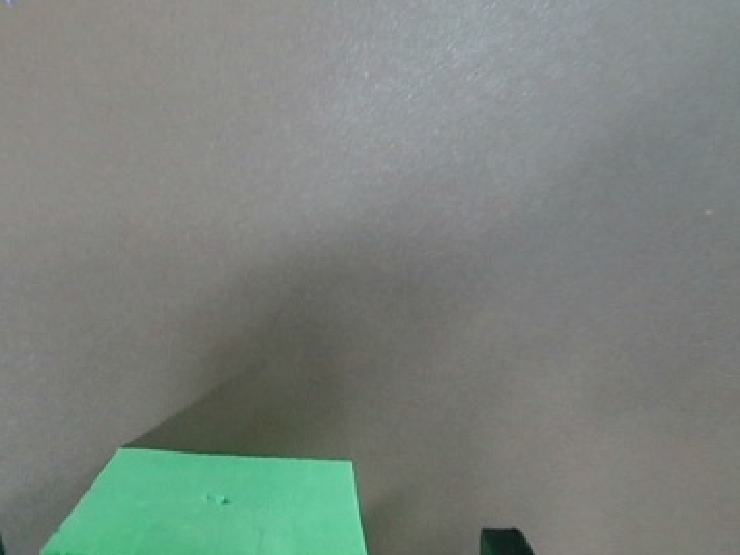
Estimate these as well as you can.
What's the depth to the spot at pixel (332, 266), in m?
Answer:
0.199
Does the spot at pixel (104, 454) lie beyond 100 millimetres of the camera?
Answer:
Yes
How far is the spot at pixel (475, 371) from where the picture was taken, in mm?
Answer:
205
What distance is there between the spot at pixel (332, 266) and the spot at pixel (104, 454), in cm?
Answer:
7.5
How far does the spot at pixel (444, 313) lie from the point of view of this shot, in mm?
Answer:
203
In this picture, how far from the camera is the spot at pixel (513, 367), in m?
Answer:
0.205
